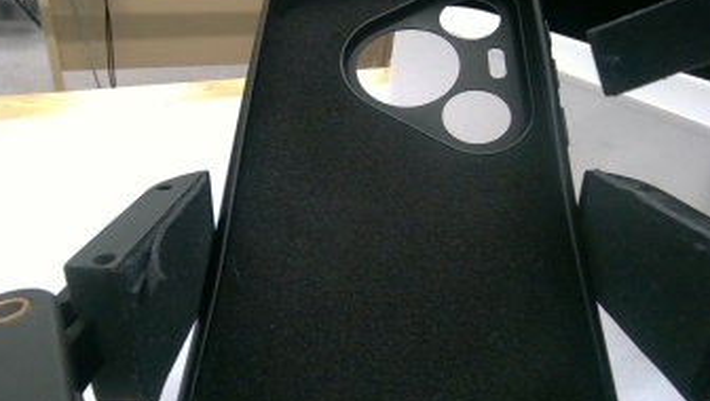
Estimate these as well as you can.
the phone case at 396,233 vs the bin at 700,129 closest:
the phone case
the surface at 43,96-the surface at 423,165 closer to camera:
the surface at 423,165
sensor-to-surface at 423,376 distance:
0.082 m
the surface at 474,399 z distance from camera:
0.081 m
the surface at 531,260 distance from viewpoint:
0.088 m
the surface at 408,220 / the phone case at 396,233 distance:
0.004 m
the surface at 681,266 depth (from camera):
0.066 m
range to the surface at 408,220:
0.095 m
